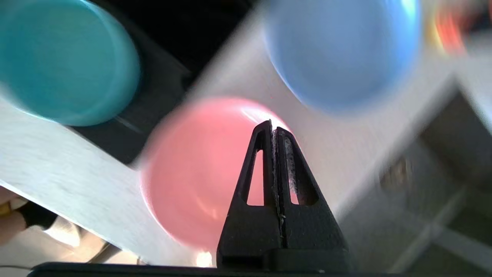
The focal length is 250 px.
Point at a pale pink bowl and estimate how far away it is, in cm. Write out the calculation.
Pixel: (197, 145)
Edges: (163, 227), (238, 99)
Apparent size = √((238 − 163)² + (227 − 99)²) = 148 px
True size ≈ 20.1 cm
Distance = focal length × true size ÷ apparent size = 250 × 20.1 ÷ 148 = 34.0 cm
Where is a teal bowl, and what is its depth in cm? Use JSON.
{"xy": [89, 89], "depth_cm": 27.2}
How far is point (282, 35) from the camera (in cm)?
32.5
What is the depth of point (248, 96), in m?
0.326
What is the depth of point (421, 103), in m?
0.377
